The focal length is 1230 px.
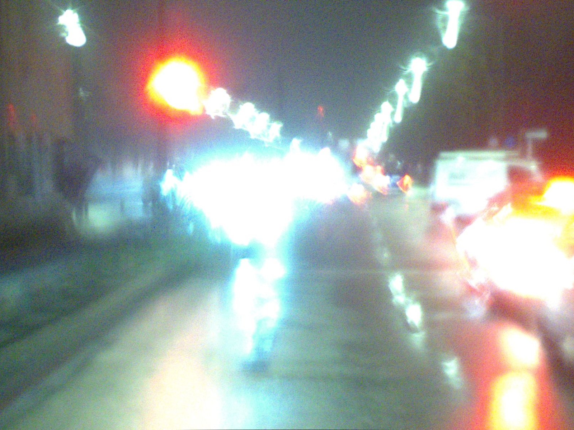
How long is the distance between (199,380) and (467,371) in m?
2.10

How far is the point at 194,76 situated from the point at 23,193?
973cm

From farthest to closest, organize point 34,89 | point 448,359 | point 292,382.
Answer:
point 34,89 → point 448,359 → point 292,382

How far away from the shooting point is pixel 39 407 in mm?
8265

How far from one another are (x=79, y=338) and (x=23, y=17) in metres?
5.04

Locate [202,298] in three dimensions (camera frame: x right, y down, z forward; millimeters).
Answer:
(-1068, 1043, 15500)

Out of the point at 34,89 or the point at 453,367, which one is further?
the point at 34,89

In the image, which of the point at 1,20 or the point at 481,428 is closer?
the point at 481,428

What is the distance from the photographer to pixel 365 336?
1177 cm

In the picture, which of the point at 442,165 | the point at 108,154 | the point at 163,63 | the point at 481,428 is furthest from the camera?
the point at 442,165

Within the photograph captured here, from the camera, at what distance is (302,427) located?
7.49m

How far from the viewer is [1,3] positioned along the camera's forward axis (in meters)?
13.3

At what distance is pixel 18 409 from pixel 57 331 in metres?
2.80

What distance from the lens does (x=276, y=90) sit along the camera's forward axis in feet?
197

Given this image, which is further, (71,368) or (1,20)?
(1,20)

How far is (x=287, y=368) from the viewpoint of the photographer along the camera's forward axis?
9734 millimetres

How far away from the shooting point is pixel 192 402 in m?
8.34

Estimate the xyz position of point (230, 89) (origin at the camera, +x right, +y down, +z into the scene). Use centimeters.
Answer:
(-281, -614, 6066)

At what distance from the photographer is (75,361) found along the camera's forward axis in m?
10.00

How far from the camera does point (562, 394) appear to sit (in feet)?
28.3

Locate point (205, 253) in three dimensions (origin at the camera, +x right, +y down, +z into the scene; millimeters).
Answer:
(-1375, 643, 20676)

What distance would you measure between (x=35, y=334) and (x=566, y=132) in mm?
51597

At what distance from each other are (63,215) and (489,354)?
7.50 meters
